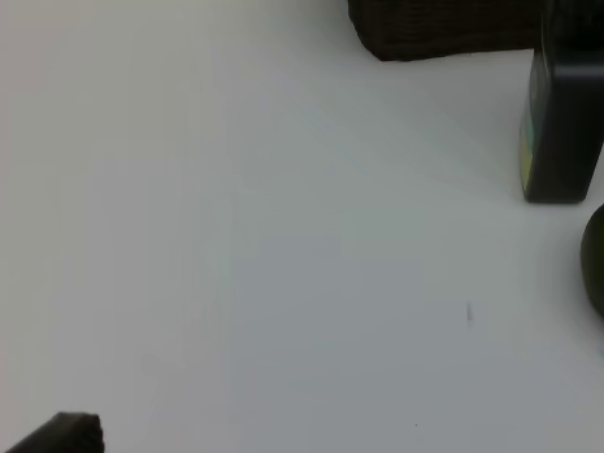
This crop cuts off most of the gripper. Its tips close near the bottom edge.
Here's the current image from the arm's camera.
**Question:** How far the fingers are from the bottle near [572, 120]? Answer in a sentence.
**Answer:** The bottle near [572, 120] is 0.299 meters away.

